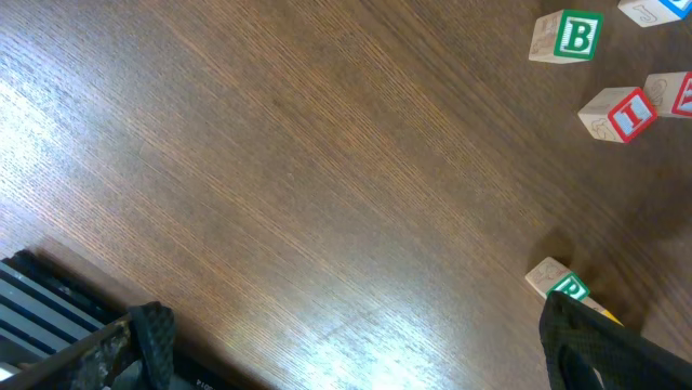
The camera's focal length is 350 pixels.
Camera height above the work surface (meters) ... 0.281
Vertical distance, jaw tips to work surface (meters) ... 0.198
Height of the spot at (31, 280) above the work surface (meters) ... 0.020
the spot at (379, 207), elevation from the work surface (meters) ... 0.000
